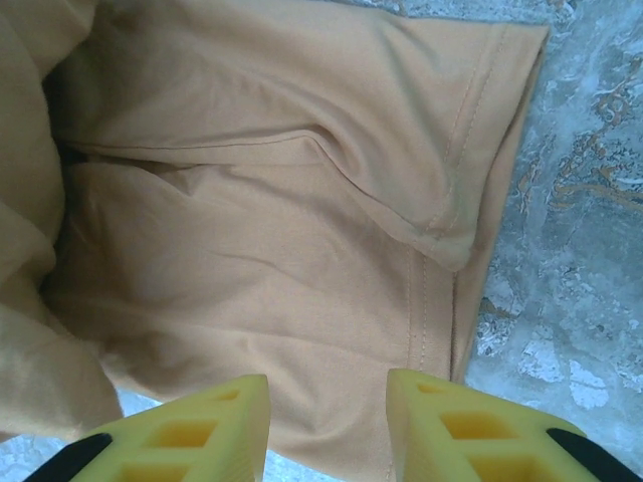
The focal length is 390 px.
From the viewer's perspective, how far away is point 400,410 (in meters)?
0.080

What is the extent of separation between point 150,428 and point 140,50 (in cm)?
19.7

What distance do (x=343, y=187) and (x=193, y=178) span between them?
7.4 centimetres

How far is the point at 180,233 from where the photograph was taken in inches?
7.47

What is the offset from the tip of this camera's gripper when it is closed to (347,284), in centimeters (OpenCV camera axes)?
(0.9, -1.7, 7.4)

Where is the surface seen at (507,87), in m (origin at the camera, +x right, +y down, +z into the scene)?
(0.072, -0.060, 0.152)

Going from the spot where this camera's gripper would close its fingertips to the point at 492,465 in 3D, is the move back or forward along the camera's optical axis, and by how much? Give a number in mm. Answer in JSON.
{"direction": "back", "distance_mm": 34}

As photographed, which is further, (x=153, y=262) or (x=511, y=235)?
(x=153, y=262)

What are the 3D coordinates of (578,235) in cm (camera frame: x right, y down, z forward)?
(9.4, -0.2, 14.3)

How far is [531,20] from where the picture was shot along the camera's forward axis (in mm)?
153

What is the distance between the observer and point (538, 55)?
15.1cm

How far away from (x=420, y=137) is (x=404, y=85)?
25 millimetres

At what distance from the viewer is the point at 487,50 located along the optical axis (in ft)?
0.516

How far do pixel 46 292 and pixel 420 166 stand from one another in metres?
0.200

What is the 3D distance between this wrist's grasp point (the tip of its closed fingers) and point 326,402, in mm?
80

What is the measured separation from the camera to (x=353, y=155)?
0.527 ft

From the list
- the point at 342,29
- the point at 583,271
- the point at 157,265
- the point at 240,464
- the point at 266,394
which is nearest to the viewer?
the point at 240,464

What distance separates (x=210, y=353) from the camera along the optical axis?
0.599 feet

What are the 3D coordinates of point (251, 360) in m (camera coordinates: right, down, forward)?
(-0.032, 0.054, 0.177)

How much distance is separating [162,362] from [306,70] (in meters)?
0.152

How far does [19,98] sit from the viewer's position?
15.1cm

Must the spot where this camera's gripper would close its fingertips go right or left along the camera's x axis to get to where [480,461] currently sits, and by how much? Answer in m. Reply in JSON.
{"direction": "right", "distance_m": 0.023}

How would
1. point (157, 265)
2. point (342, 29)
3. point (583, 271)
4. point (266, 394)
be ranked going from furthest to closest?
point (157, 265) → point (342, 29) → point (583, 271) → point (266, 394)

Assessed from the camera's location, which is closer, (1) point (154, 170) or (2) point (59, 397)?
(2) point (59, 397)

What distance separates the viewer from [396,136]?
0.523 ft

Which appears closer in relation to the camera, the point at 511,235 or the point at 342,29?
the point at 511,235

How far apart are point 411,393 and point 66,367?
143mm
